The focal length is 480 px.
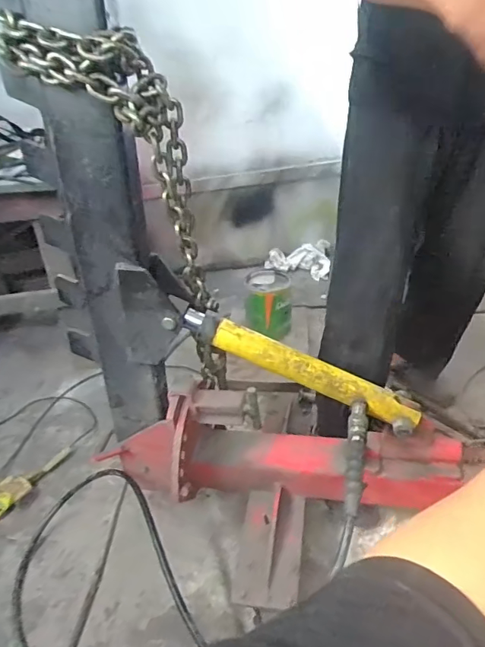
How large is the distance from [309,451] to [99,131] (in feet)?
2.420

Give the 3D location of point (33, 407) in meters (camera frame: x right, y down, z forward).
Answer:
(-0.604, 0.243, 1.382)

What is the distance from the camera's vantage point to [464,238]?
109.4 cm

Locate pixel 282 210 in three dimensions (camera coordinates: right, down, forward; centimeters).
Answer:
(18.5, -52.5, 221.9)

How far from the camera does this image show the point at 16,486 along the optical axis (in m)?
1.118

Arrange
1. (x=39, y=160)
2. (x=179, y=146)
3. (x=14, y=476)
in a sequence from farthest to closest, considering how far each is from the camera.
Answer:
(x=14, y=476) → (x=179, y=146) → (x=39, y=160)

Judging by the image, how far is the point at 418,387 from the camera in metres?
1.423

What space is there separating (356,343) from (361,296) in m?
0.105

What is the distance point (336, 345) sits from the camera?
1.041 metres

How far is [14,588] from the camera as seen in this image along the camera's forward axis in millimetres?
897

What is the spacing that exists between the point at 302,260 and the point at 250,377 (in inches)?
33.83

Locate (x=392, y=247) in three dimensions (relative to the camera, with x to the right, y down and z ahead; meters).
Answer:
(0.295, -0.150, 0.939)

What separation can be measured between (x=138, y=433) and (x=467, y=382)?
3.281 ft

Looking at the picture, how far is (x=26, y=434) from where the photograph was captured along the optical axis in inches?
52.00

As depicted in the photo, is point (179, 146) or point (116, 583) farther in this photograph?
point (116, 583)

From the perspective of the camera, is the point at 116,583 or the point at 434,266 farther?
the point at 434,266

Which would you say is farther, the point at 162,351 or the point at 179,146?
the point at 162,351

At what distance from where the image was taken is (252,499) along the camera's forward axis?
99.2cm

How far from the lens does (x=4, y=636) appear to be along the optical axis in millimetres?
851

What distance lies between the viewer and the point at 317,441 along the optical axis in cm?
105.2

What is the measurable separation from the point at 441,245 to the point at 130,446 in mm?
832

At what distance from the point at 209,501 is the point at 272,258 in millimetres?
1279

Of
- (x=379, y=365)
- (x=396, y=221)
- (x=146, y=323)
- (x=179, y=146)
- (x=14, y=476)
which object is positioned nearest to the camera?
(x=179, y=146)
